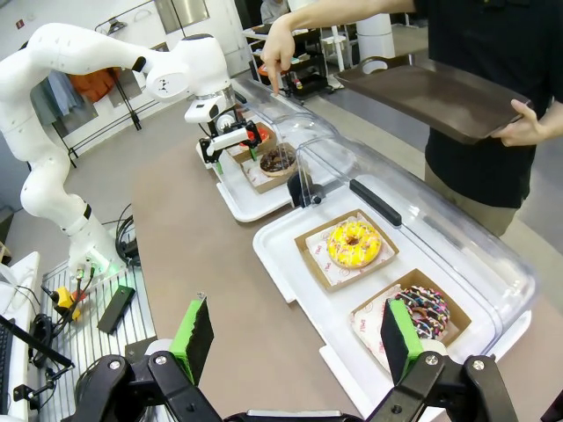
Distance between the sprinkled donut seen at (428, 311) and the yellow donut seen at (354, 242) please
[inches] 7.3
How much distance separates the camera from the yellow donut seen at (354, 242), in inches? 21.8
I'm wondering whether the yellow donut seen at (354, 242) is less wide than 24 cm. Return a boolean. True
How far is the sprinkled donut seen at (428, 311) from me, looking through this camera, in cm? 41.5
